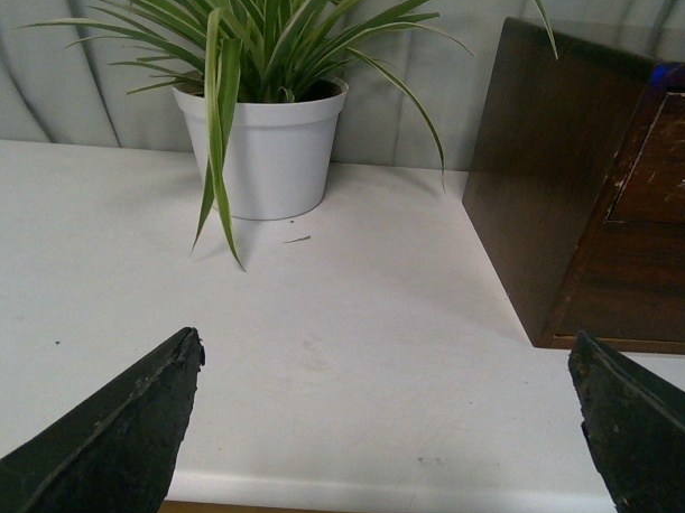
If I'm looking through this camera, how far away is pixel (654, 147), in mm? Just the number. 261
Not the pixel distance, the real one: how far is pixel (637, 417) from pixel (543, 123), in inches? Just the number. 13.2
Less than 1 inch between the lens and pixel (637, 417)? no
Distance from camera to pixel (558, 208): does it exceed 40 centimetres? no
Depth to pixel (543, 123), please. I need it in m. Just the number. 0.363
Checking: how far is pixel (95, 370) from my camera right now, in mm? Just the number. 310
